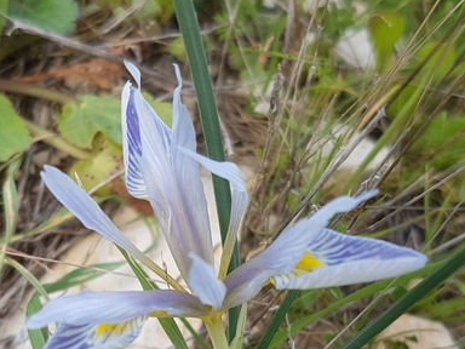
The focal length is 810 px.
Query: How long is the iris standard petal near x=167, y=173 in actual size? Round it.
Result: 4 cm
Query: From where this photo was taken, how far away is the pale blue iris petal near x=189, y=184? Round it.
Result: 16 cm
Query: Tell me how far into the scene the iris standard petal near x=167, y=173 sits, measured from the camera. Round it.
Result: 16 cm
